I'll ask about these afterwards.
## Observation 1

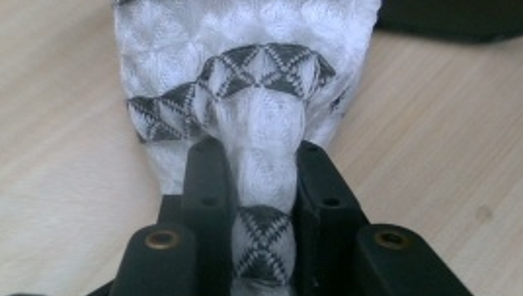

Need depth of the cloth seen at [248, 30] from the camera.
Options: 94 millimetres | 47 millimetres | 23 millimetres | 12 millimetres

94 millimetres

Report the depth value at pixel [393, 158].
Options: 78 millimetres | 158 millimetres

158 millimetres

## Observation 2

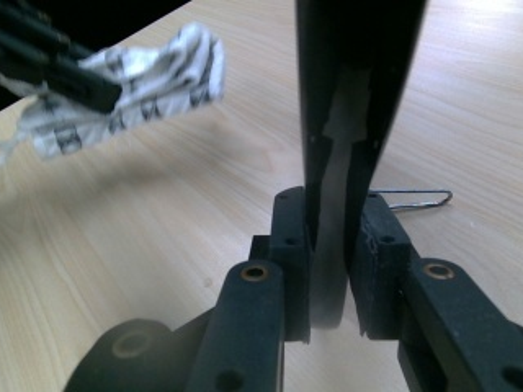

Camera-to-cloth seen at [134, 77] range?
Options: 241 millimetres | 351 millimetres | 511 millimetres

241 millimetres

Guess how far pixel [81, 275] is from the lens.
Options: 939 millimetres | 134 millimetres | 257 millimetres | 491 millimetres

257 millimetres

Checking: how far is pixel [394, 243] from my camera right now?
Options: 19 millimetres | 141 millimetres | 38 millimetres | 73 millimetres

73 millimetres

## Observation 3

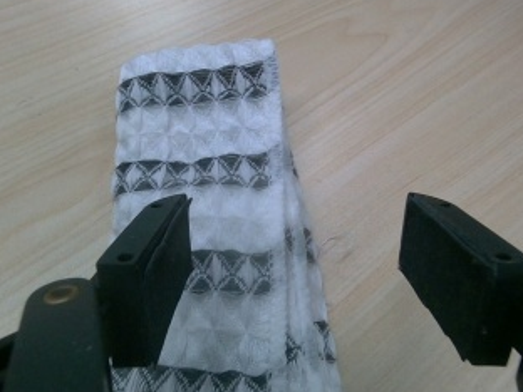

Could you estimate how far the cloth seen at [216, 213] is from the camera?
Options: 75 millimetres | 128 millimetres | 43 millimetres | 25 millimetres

128 millimetres

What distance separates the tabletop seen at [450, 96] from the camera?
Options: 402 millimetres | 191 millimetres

191 millimetres

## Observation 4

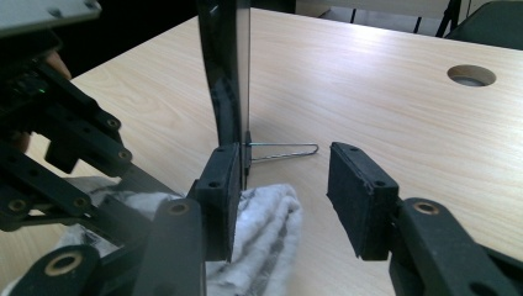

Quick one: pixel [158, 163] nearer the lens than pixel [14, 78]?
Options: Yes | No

No

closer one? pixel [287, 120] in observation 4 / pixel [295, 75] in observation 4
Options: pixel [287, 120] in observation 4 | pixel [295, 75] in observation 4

pixel [287, 120] in observation 4

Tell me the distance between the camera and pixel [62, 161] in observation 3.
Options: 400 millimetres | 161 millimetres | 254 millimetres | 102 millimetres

161 millimetres

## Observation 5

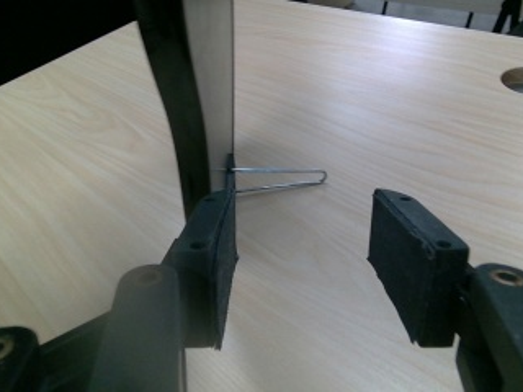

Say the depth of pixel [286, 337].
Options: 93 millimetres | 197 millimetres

197 millimetres

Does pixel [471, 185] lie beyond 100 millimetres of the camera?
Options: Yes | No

Yes

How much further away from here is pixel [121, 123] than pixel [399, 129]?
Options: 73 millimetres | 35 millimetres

73 millimetres

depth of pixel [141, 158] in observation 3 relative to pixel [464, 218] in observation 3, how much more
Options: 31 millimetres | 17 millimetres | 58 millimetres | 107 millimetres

58 millimetres

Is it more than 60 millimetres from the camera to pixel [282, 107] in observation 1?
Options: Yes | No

Yes

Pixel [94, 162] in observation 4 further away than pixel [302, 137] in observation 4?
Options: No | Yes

No

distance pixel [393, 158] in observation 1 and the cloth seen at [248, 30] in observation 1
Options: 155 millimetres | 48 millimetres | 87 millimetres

87 millimetres

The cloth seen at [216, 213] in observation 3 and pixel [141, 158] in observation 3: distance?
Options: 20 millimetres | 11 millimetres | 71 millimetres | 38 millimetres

38 millimetres

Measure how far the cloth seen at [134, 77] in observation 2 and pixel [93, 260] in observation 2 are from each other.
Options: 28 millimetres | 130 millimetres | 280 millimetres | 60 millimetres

130 millimetres

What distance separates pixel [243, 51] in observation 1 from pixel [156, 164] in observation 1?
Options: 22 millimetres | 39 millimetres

39 millimetres

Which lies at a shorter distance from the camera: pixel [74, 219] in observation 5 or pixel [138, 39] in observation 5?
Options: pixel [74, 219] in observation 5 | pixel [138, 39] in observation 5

pixel [74, 219] in observation 5

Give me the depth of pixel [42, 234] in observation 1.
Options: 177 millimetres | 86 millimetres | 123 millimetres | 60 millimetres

123 millimetres

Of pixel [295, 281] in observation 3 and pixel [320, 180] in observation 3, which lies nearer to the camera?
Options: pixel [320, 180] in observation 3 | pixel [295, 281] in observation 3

pixel [295, 281] in observation 3

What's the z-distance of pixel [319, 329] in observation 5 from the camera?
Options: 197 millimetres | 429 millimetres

197 millimetres

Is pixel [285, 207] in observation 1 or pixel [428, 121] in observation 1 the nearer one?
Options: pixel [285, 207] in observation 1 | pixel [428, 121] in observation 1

pixel [285, 207] in observation 1

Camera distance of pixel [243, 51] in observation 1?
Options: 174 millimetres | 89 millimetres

89 millimetres

